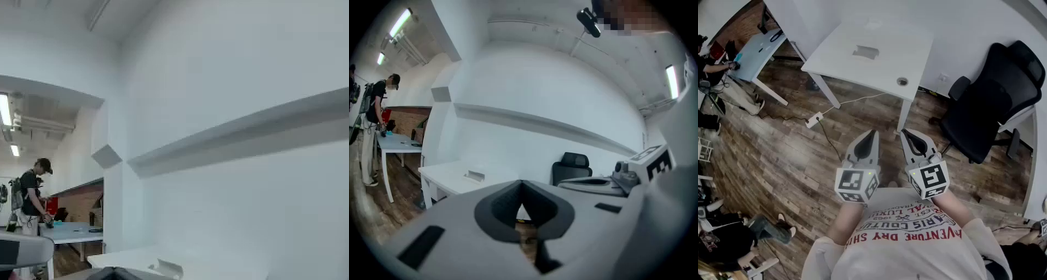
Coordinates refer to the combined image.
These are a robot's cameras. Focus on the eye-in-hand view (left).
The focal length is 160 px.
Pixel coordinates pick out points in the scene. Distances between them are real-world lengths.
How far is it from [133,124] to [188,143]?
0.557 m

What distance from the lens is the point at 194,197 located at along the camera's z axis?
39.91 inches

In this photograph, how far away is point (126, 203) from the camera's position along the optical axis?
3.950 feet

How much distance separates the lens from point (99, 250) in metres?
1.601

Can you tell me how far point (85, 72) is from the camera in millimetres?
1463

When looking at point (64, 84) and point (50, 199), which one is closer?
point (64, 84)

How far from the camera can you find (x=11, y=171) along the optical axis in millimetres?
3298

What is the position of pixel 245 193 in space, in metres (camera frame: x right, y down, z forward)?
(0.396, 0.265, 0.838)

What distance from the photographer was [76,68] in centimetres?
140.0

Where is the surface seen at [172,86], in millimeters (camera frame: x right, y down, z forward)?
(-1, -378, 1166)

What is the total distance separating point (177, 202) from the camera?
1086mm

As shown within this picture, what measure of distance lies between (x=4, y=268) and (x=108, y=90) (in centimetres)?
176.3

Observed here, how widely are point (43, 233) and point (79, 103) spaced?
1.543m

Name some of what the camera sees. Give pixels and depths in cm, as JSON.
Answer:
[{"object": "case", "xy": [168, 268], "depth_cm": 57.6}]

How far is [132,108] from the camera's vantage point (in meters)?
1.458

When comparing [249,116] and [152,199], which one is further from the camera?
[152,199]

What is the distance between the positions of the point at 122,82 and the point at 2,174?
209.85 inches

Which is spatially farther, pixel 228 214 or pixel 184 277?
pixel 228 214
